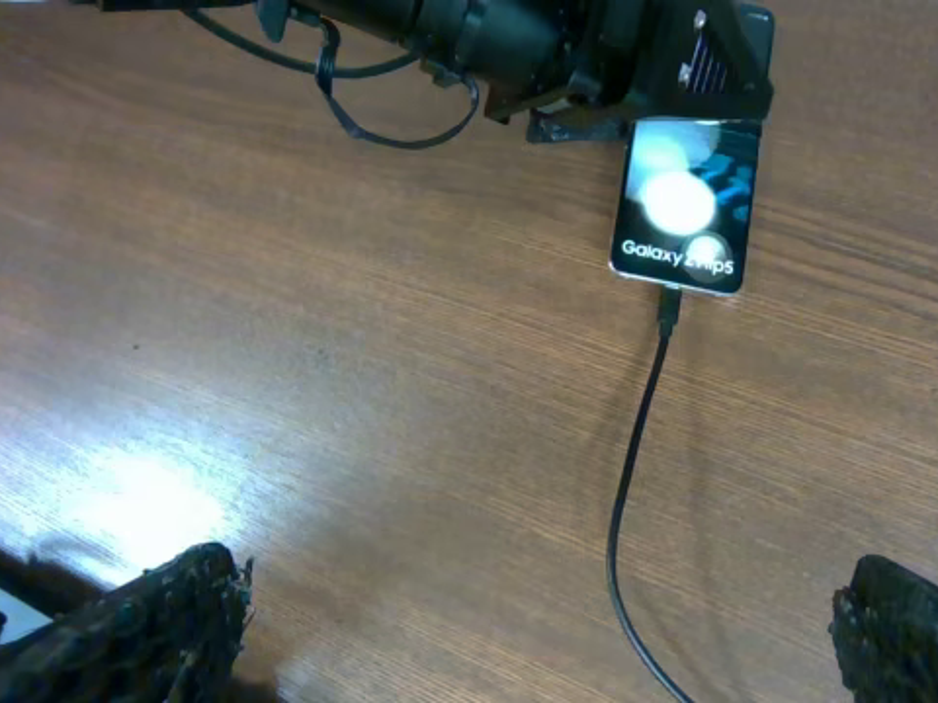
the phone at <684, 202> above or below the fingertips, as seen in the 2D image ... above
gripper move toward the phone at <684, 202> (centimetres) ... 7.3 to the right / 0.1 up / 27.5 forward
